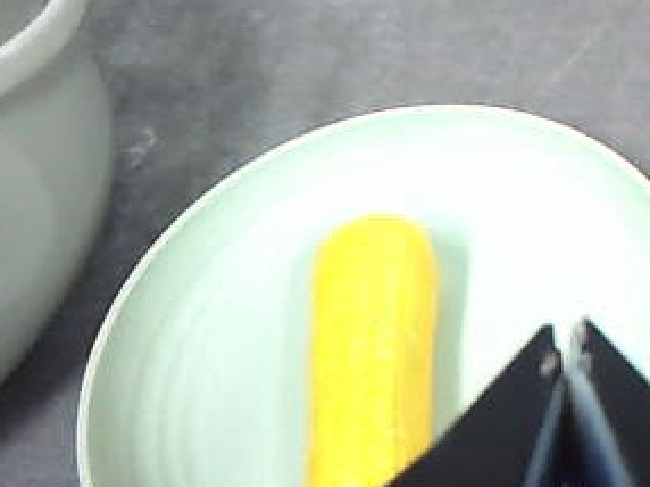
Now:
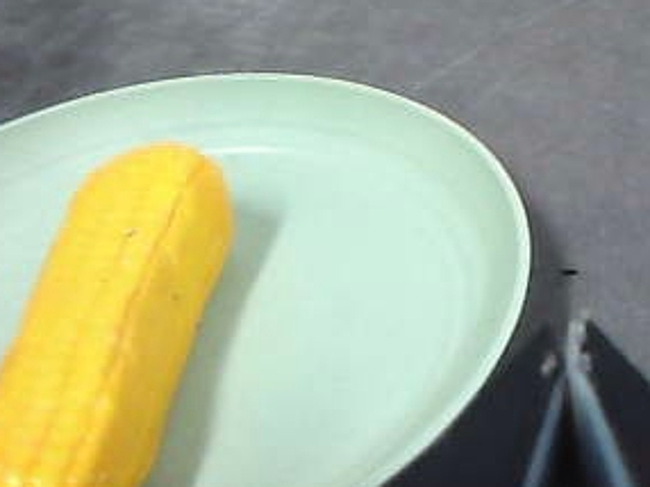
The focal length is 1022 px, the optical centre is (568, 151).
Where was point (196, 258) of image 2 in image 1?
[424, 323]
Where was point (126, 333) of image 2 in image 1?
[399, 423]
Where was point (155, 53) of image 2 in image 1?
[304, 58]
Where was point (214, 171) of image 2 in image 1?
[419, 234]
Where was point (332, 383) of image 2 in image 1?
hidden
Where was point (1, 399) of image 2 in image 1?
out of view
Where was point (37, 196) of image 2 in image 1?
[257, 248]
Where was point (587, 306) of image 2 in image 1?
out of view
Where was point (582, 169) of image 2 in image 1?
out of view
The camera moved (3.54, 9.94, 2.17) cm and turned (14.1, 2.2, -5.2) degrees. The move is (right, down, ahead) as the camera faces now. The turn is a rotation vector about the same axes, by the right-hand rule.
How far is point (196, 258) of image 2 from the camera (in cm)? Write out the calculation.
Same point in image 1: (424, 323)
Lens distortion: small
Corrected for the turn = (424, 323) rotated by (-14.1, -2.2, 5.2) degrees = (343, 583)
Disparity in y = 583 - 258 = 325 px
Pixels from centre = 583 - 151 = 432 px
Depth = (focal length * move down - pixels from centre * move ahead) / disparity = (1022 * 9.94 - 432 * 2.17) / 325 = (10158.68 - 937.44) / 325 = 9221.24 / 325 = 28.4 cm
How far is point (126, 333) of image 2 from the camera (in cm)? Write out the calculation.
Same point in image 1: (399, 423)
Lens distortion: small
Corrected for the turn = (399, 423) rotated by (-14.1, -2.2, 5.2) degrees = (300, 700)
Disparity in y = 700 - 333 = 367 px
Pixels from centre = 700 - 151 = 549 px
Depth = (focal length * move down - pixels from centre * move ahead) / disparity = (1022 * 9.94 - 549 * 2.17) / 367 = (10158.68 - 1191.33) / 367 = 8967.35 / 367 = 24.4 cm
